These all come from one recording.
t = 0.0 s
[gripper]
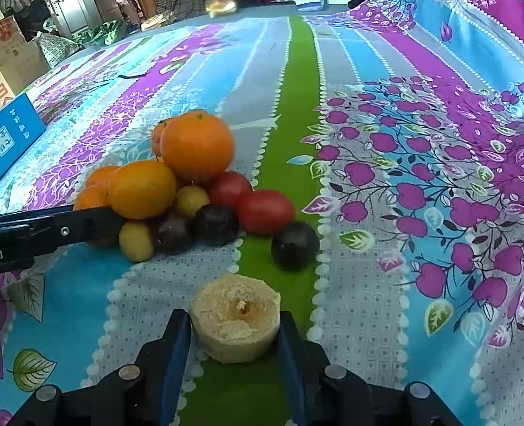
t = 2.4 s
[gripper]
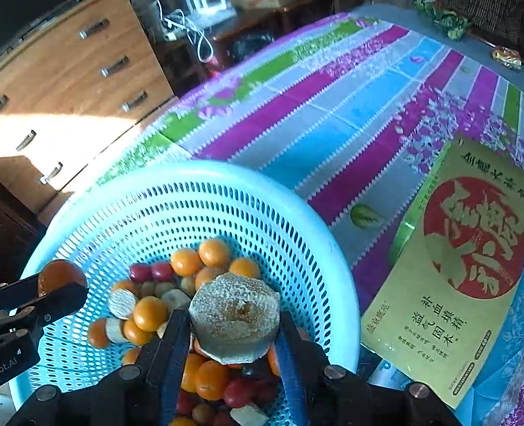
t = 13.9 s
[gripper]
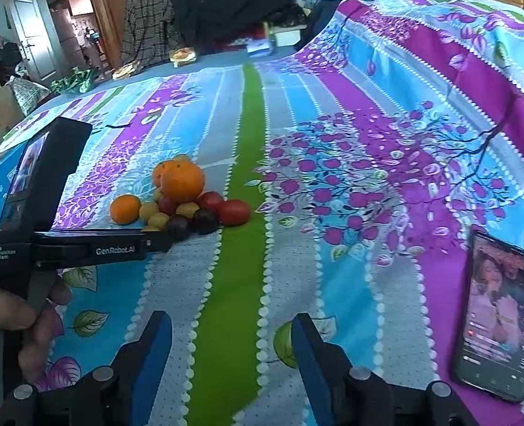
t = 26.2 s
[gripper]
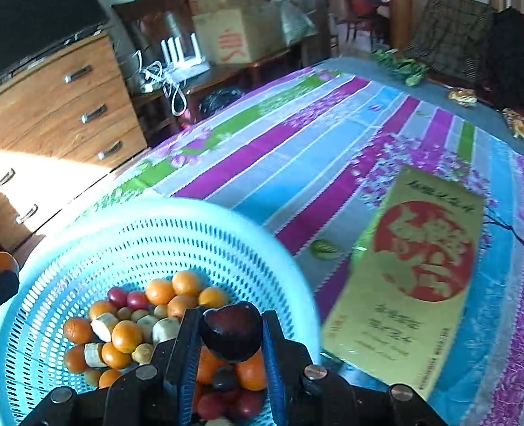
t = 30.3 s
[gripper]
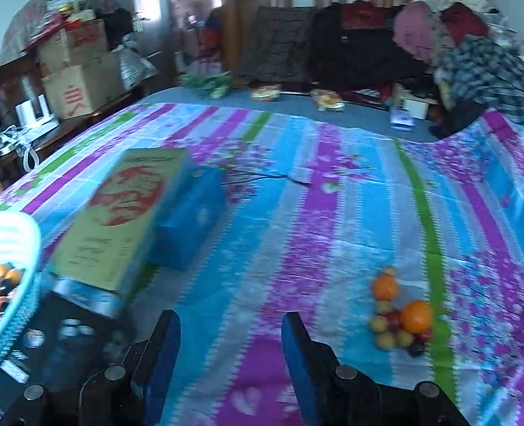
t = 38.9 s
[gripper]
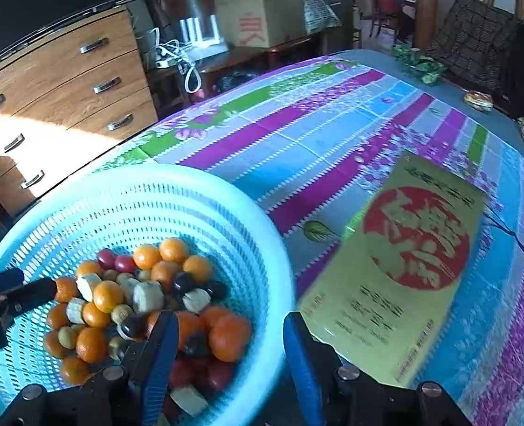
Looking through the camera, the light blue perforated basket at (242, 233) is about 29.1 cm away.
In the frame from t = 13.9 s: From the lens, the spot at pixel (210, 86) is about 67.9 cm away.
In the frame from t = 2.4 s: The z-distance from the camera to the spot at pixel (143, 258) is 34.9 cm.
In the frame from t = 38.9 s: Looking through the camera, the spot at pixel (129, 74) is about 96.5 cm away.
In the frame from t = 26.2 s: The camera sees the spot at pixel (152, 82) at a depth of 111.7 cm.
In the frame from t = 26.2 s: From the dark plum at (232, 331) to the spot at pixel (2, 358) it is 29.1 cm.
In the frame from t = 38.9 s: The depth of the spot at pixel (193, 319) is 25.4 cm.
